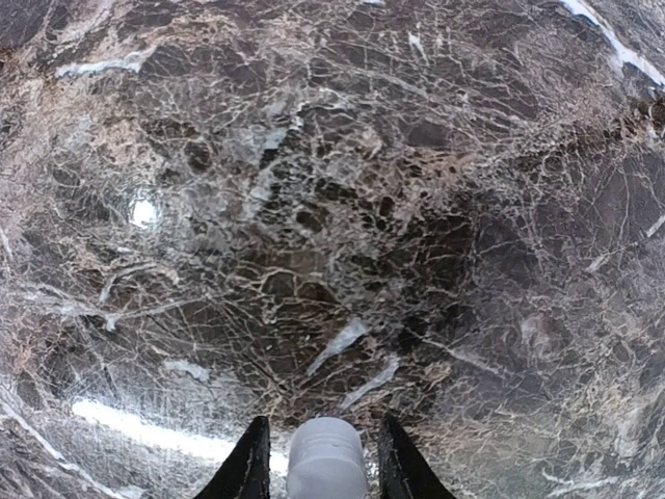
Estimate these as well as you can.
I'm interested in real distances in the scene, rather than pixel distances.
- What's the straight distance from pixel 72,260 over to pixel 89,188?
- Approximately 2.6 centimeters
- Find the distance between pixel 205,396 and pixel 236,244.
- Approximately 5.1 centimeters
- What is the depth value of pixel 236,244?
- Approximately 10.3 centimeters
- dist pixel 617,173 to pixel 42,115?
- Approximately 22.4 centimeters
